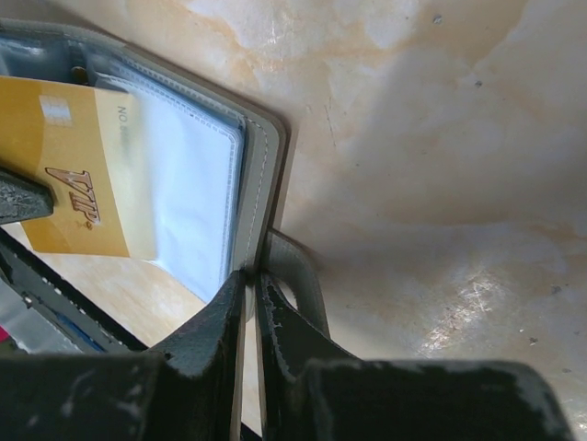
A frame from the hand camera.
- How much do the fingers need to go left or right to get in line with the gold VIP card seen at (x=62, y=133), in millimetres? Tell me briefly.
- Something like 62 mm left.
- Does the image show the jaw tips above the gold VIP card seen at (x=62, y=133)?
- No.
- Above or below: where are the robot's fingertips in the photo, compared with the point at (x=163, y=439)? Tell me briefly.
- The robot's fingertips appear above the point at (x=163, y=439) in the photo.
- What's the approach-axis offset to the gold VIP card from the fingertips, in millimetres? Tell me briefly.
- Close to 27 mm.
